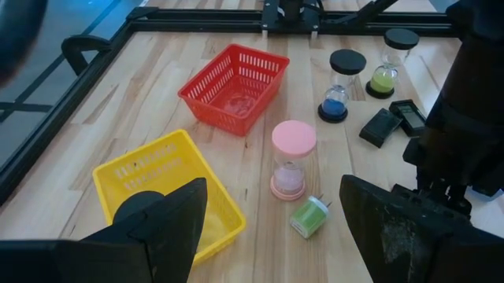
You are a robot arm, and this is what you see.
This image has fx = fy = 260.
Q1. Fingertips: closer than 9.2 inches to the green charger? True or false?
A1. true

